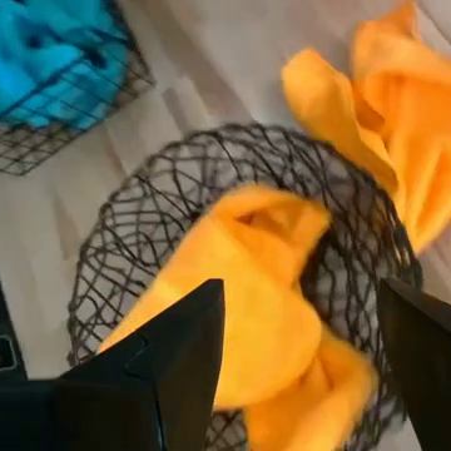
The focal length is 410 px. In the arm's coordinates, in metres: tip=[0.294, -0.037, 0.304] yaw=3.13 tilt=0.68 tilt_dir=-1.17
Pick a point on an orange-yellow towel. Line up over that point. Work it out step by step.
Orange-yellow towel: pixel (424, 120)
Going straight down, the gripper lands at: (376, 322)
Gap right in the picture: about 0.061 m
Gap up in the picture: about 0.193 m
Picture right, in the arm's axes = (cos(yaw), sin(yaw)) = (cos(3.13), sin(3.13)) = (-1.000, 0.012)
Picture up, in the arm's axes = (-sin(yaw), cos(yaw)) = (-0.012, -1.000)
Move = gap right * picture right + gap up * picture up = 0.061 * (-1.000, 0.012) + 0.193 * (-0.012, -1.000) = (-0.063, -0.192) m
Goal = tip + move = (0.294, -0.037) + (-0.063, -0.192) = (0.231, -0.229) m
Length of the move = sqrt((-0.063)^2 + (-0.192)^2) = 0.202 m
Lined up before the move (within 0.02 m)? 0.202 >= 0.02, so no
